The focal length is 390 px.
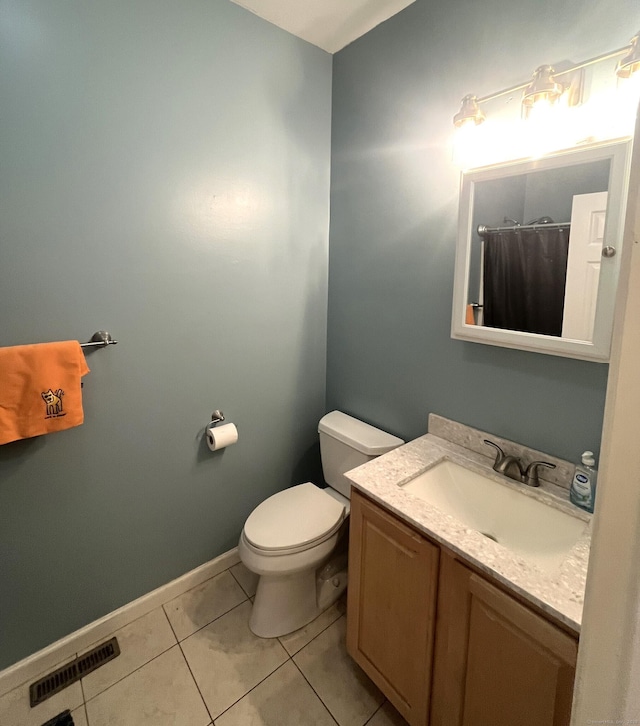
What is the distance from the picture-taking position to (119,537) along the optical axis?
5.23ft

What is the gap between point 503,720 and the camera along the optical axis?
0.96 metres

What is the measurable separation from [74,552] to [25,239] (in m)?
1.14

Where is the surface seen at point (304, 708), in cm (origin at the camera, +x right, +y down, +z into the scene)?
(-5, 121, 137)

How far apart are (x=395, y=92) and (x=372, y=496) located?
1579mm

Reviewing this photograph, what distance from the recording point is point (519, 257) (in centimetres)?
131

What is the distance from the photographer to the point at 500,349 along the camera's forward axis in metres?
1.40

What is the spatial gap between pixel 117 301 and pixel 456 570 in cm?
140

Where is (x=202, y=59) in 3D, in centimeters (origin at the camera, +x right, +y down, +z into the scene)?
(-45, -116, 149)

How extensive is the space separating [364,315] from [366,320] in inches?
1.1

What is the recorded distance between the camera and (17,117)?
1.17m

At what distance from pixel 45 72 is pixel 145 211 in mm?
455

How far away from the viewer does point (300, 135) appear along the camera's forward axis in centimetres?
182

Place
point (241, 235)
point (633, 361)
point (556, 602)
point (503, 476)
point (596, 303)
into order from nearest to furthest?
point (633, 361)
point (556, 602)
point (596, 303)
point (503, 476)
point (241, 235)

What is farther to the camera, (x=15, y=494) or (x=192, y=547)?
(x=192, y=547)

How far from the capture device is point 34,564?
140cm

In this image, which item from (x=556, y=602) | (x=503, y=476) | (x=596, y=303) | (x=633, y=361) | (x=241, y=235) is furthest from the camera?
(x=241, y=235)

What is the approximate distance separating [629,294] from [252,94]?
1.74 m

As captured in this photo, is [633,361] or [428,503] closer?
[633,361]

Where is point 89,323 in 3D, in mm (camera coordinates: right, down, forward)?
(-816, -142, 1389)

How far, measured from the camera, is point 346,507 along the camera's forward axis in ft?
5.70

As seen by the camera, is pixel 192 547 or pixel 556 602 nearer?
pixel 556 602

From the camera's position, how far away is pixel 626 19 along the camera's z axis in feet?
3.43
